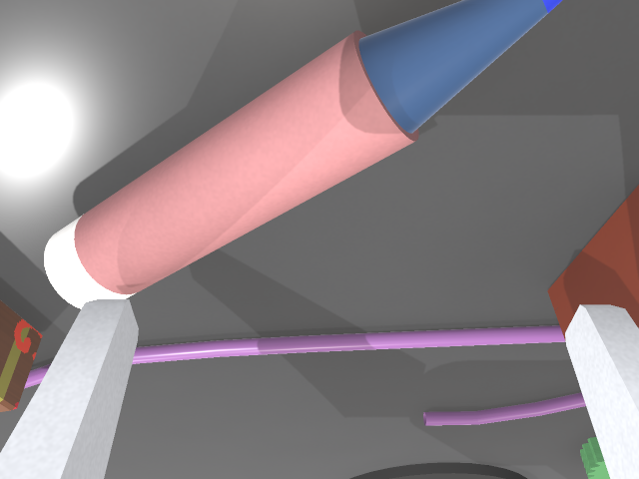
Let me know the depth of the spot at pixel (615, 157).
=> 10.3 cm
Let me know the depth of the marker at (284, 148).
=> 7.9 cm
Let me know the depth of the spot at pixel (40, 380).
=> 15.2 cm
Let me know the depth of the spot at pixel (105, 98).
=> 9.1 cm
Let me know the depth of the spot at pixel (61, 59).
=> 8.6 cm
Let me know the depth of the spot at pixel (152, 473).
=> 21.7 cm
